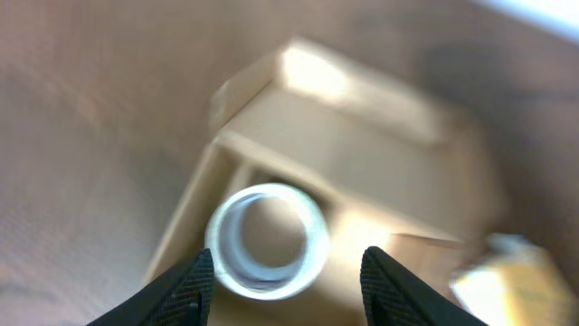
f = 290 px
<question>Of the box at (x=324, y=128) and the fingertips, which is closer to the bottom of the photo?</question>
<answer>The fingertips are nearer the bottom of the photo than the box at (x=324, y=128).</answer>
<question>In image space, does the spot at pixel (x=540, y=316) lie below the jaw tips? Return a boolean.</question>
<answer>True.</answer>
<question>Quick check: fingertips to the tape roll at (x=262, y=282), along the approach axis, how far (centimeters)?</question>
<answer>Approx. 12.0 centimeters.</answer>
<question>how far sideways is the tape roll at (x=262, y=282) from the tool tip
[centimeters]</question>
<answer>Approximately 2.2 centimeters to the left.</answer>
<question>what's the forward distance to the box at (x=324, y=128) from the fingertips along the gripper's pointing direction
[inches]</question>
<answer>Around 7.9 inches to go.</answer>
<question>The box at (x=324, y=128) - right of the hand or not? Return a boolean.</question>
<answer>True</answer>
